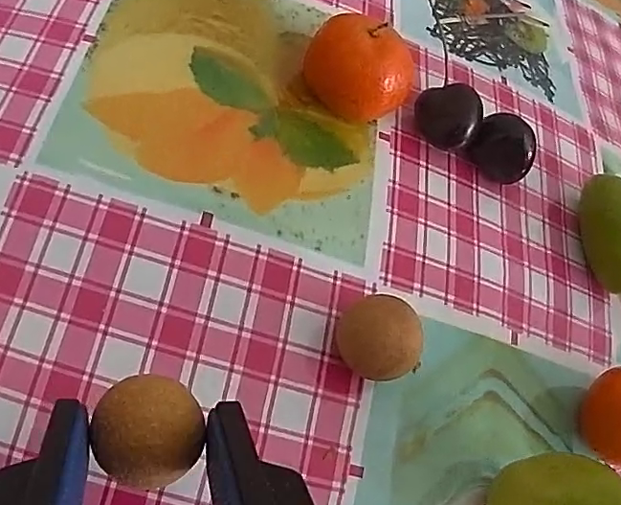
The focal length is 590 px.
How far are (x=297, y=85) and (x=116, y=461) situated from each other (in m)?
0.16

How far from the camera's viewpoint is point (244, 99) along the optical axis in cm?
20.8

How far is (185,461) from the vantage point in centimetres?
11.5

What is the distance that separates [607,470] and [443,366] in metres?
0.07

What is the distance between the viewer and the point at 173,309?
0.548 ft

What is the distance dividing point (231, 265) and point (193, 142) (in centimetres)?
4.5

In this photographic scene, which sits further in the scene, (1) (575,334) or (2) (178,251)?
(1) (575,334)

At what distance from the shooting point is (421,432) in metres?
0.18

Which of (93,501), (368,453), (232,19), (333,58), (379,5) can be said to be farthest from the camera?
(379,5)

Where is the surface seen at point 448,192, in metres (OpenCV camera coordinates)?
(0.055, -0.023, 0.228)

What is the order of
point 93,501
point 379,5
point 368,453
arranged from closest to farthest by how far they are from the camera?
1. point 93,501
2. point 368,453
3. point 379,5

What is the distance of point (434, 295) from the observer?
205 mm

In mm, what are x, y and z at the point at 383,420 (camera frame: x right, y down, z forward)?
(25, 52, 180)

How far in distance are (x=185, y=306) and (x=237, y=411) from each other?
0.06 metres

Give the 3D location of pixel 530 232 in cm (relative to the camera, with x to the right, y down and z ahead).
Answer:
(9.5, -0.9, 24.0)

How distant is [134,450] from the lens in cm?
11.0

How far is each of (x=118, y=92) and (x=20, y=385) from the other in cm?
10.5

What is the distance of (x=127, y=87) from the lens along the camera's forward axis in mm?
192

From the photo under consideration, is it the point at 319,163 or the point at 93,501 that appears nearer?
the point at 93,501

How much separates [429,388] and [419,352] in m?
0.02

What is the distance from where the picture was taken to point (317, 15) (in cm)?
24.0

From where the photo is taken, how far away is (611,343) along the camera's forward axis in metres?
0.24

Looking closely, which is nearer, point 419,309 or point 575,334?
point 419,309
